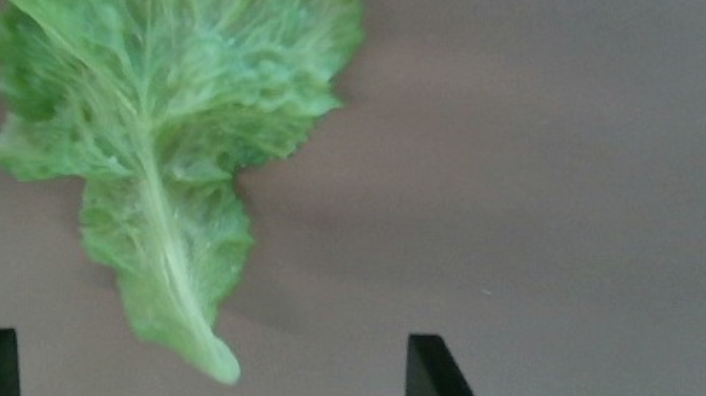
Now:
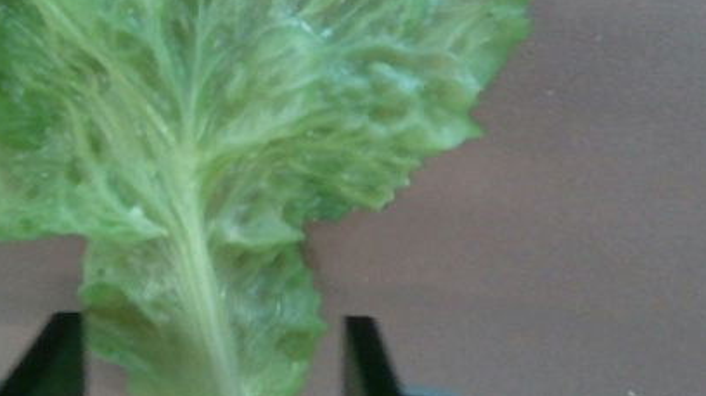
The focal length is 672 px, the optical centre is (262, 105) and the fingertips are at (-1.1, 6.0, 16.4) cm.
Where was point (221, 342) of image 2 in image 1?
[172, 245]
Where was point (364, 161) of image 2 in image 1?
[273, 125]
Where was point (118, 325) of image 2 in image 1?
[107, 238]
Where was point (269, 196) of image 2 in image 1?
[206, 149]
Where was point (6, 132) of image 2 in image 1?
[28, 108]
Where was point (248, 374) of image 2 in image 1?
[196, 270]
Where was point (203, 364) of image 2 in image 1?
[162, 260]
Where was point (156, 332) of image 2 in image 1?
[132, 241]
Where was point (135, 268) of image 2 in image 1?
[116, 198]
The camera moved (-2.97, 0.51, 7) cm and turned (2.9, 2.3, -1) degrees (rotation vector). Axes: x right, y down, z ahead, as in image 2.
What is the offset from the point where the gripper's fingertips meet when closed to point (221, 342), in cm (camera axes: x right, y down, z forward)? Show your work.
Match in image 1: (172, 245)
Lens distortion: small
Corrected for the turn = (172, 245) rotated by (-2.9, -2.3, 1) degrees = (140, 280)
Parallax in x = 140 - 221 = -81 px
Pixels from centre = 140 - 262 = -122 px
Depth = (focal length × move right - pixels from centre × move ahead) / parallax = (672 × (-2.97) - (-122) × 7) / (-81) = (-1995.84 - (-854)) / (-81) = -1141.84 / (-81) = 14.1 cm
Right of the camera = (x - centre x) × depth / focal length = (221 - 262) × 14.1 / 672 = -0.9 cm
Down from the camera = (y - centre y) × depth / focal length = (342 - 105) × 14.1 / 672 = 5.0 cm
From the fingertips = (right, down, depth) - fingertips = (-0.9, 5.0, 14.1) - (-1.1, 6.0, 16.4) = (0.2, -1.0, -2.3) cm
Between the fingers? maybe
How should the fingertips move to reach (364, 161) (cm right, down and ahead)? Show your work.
Match in image 1: (273, 125)
Lens distortion: small
Corrected for the turn = (273, 125) rotated by (-2.9, -2.3, 1) degrees = (245, 159)
Parallax in x = 245 - 364 = -119 px
Pixels from centre = 245 - 262 = -17 px
Depth = (focal length × move right - pixels from centre × move ahead) / parallax = (672 × (-2.97) - (-17) × 7) / (-119) = (-1995.84 - (-119)) / (-119) = -1876.84 / (-119) = 15.8 cm
Right of the camera = (x - centre x) × depth / focal length = (364 - 262) × 15.8 / 672 = 2.4 cm
Down from the camera = (y - centre y) × depth / focal length = (161 - 105) × 15.8 / 672 = 1.3 cm
From the fingertips = (right, down, depth) - fingertips = (2.4, 1.3, 15.8) - (-1.1, 6.0, 16.4) = (3.5, -4.7, -0.6) cm
Between the fingers? no
